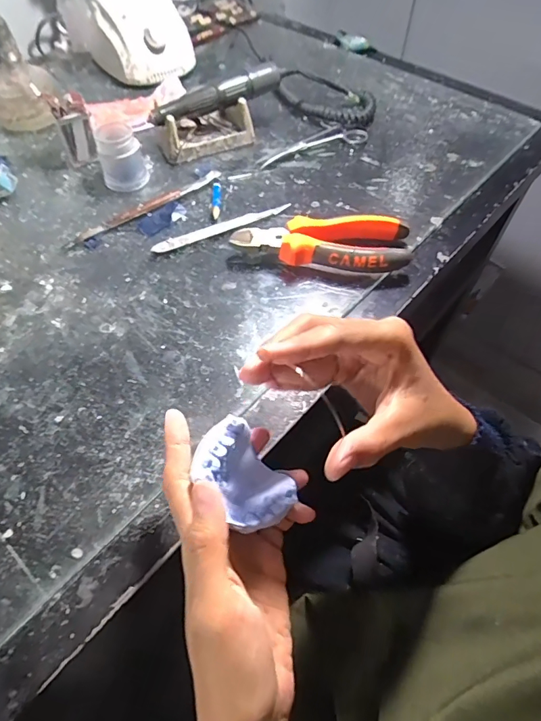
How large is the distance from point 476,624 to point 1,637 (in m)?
0.257

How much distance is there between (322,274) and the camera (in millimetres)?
386

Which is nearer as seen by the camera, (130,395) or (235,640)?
(235,640)

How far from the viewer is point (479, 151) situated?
486 mm

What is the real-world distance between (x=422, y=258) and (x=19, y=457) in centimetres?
35.6

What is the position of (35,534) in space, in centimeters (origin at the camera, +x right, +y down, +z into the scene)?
(-14.1, 10.4, 26.5)

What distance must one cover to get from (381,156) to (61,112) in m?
0.324

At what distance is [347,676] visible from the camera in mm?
303

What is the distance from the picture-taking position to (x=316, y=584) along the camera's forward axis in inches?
15.05

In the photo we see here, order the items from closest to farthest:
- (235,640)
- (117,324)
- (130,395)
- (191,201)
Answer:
(235,640)
(130,395)
(117,324)
(191,201)

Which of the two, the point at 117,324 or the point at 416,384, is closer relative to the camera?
the point at 416,384

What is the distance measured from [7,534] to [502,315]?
98.4 cm

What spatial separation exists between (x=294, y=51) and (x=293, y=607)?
70.4 centimetres

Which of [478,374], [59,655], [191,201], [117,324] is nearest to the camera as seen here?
[59,655]

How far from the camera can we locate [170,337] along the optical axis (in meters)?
0.348

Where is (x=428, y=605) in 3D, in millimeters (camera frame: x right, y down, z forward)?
(99, 154, 278)

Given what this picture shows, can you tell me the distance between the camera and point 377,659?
0.950 feet

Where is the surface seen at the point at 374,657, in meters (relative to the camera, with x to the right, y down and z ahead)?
(0.069, 0.196, 0.292)

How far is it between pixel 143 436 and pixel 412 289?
24.7 centimetres

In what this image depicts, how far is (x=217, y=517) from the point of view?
20.2 centimetres

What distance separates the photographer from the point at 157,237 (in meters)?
0.408

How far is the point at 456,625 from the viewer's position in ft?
0.824

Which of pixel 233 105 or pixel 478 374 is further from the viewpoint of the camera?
pixel 478 374
